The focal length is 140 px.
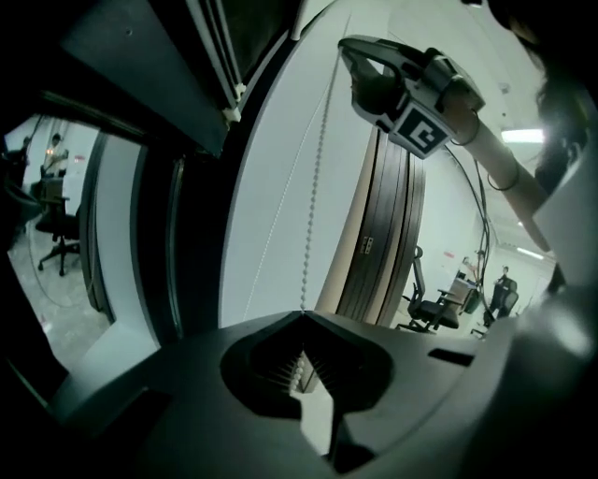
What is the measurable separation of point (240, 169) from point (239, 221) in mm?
98

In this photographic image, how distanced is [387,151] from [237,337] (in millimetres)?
535

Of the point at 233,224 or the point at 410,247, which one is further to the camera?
the point at 410,247

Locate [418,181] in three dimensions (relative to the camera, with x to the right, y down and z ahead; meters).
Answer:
(0.552, -0.274, 0.514)

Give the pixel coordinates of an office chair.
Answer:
(435,307)

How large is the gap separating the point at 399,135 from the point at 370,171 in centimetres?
26.7

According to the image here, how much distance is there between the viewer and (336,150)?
0.905ft

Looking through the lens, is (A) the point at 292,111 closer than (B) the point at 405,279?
Yes

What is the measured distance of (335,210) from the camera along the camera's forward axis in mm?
319

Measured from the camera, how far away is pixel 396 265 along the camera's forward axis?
0.61m

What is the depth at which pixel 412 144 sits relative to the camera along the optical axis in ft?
0.39

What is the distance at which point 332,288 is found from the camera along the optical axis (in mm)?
437

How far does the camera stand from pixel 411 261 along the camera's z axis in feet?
2.08

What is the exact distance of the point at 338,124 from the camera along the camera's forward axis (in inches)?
10.16

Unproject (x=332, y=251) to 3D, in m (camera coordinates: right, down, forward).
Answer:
(0.083, 0.027, 0.352)

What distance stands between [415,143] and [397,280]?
726mm

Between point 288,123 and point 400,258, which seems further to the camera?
point 400,258

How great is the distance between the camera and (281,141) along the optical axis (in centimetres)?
24.3
